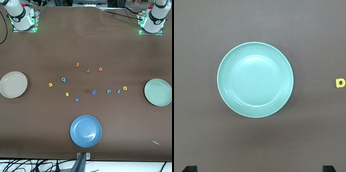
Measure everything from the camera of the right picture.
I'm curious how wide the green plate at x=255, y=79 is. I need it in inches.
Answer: Approximately 7.8 inches.
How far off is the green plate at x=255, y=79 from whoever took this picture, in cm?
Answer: Approximately 56.4 centimeters.
